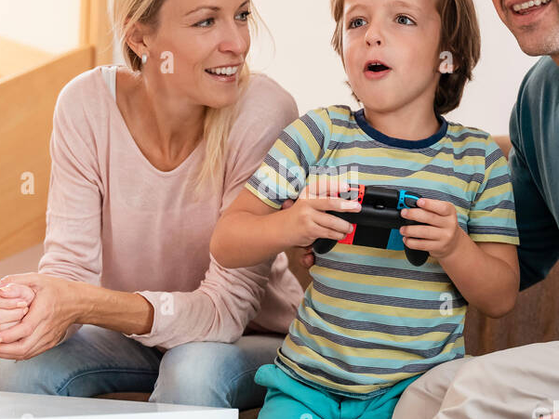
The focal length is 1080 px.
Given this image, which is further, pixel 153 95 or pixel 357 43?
pixel 153 95

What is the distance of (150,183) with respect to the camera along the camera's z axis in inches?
66.3

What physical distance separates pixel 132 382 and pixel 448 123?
594 millimetres

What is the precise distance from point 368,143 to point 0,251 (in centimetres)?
164

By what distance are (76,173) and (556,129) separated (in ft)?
2.38

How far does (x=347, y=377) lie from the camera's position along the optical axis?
1.37 metres

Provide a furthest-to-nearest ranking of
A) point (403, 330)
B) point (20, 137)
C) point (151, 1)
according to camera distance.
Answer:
1. point (20, 137)
2. point (151, 1)
3. point (403, 330)

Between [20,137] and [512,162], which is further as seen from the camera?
[20,137]

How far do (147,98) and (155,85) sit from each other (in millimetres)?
36

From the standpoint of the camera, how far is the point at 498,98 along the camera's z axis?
8.18 feet

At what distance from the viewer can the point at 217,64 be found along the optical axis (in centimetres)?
165

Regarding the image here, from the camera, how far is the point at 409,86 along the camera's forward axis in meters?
1.43

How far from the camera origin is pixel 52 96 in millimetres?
2988

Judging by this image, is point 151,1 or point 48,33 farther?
point 48,33

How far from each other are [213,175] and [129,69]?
0.27 metres

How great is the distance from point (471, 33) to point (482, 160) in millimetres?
182

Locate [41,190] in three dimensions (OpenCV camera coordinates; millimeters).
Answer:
(-644, -50, 2955)

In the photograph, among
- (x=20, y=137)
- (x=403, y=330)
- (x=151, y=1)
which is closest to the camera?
(x=403, y=330)

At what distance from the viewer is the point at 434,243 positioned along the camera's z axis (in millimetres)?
1274

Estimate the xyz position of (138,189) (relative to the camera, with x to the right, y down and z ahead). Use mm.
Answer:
(-218, -32, 1686)

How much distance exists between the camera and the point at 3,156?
2.83 m

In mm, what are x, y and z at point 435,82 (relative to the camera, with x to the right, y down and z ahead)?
(213, -173, 1474)

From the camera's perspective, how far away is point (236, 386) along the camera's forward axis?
1.48 metres
